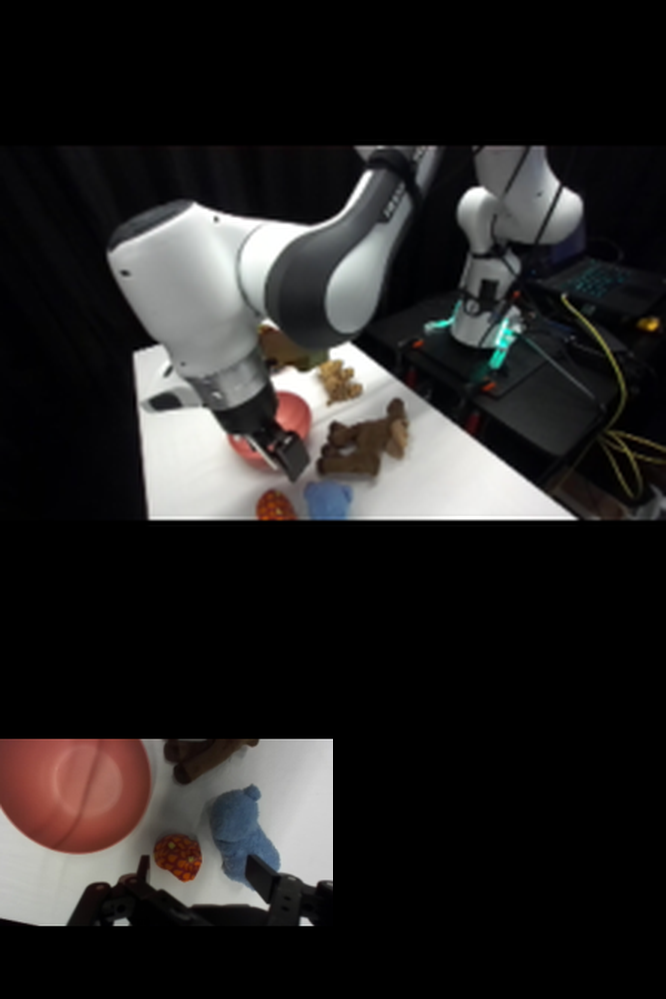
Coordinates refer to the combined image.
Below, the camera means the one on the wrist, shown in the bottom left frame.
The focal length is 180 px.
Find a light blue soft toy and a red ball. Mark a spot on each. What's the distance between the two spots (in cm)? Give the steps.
Light blue soft toy: at (241, 836), depth ≈ 22.9 cm
Red ball: at (177, 856), depth ≈ 24.2 cm
Gap across the image ≈ 8.5 cm
Depth gap = 24.2 - 22.9 = 1.3 cm
Straight-line distance = √(gap across the image² + depth gap²) = √(8.5² + 1.3²) = 8.6 cm
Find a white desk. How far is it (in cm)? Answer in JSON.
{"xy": [312, 793], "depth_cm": 29.6}
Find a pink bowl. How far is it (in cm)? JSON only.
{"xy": [70, 793], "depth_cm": 26.0}
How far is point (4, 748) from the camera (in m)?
0.199
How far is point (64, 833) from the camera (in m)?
0.242
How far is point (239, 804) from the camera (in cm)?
21.6
